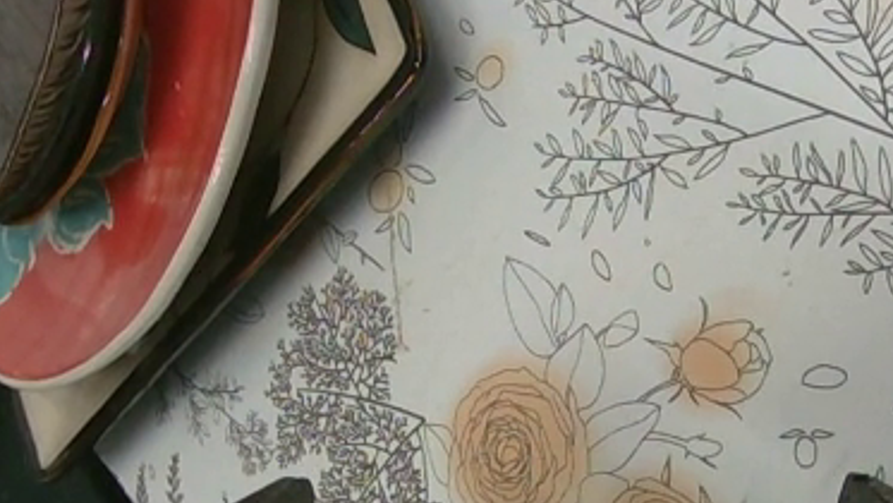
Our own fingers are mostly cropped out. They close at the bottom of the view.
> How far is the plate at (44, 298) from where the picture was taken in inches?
11.3 inches
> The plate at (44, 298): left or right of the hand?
left
